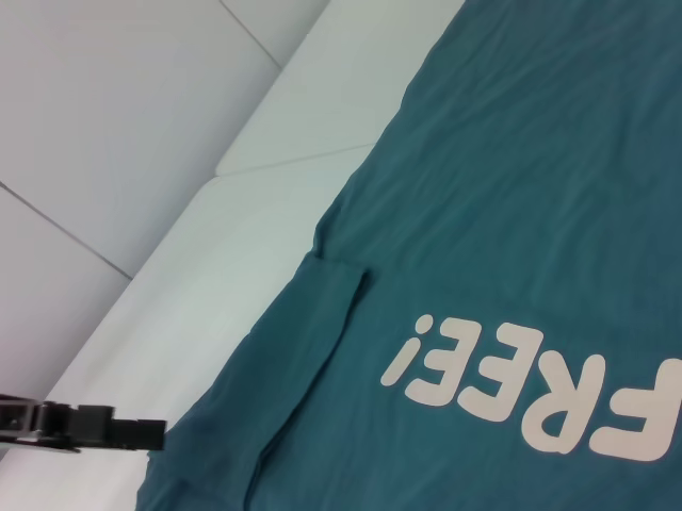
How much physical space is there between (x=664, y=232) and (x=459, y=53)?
0.333 m

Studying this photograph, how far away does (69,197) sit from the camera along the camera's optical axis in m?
0.837

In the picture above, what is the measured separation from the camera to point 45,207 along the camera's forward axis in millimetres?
821

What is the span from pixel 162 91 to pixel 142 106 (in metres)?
0.037

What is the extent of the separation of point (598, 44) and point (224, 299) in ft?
1.271

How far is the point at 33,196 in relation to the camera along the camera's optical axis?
0.811 m

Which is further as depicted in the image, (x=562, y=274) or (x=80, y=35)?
(x=80, y=35)

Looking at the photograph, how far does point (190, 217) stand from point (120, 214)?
10.6 cm

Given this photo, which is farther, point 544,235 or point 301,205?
point 301,205

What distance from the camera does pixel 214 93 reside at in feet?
3.074

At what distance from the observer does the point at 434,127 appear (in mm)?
549

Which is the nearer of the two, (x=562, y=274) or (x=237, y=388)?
(x=562, y=274)

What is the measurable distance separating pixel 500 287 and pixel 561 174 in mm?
87

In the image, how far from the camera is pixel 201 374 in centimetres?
56.1

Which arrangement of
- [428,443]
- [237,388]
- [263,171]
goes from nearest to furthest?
1. [428,443]
2. [237,388]
3. [263,171]

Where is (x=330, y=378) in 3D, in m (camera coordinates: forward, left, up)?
(0.431, 0.011, -0.081)

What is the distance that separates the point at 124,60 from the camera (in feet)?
2.819

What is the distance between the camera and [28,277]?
816 millimetres

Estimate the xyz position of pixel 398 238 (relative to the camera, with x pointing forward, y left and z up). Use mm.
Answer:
(480, -38, 14)

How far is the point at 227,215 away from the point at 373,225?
0.957ft

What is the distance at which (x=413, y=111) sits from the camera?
1.938ft

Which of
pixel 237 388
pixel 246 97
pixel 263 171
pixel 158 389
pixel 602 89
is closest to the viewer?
pixel 602 89

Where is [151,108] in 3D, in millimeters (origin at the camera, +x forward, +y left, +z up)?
(886, 266, 205)
